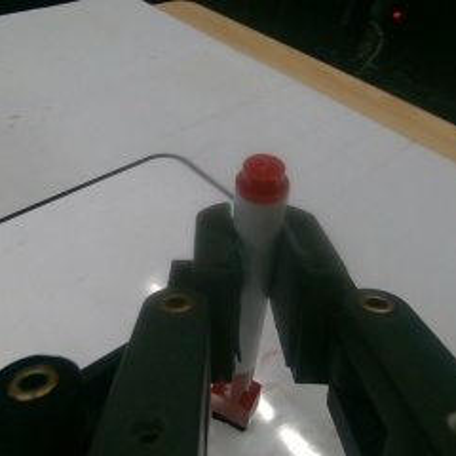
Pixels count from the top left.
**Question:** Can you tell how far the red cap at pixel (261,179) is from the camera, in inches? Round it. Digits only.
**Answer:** 3

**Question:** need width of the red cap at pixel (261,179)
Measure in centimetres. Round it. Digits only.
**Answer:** 1

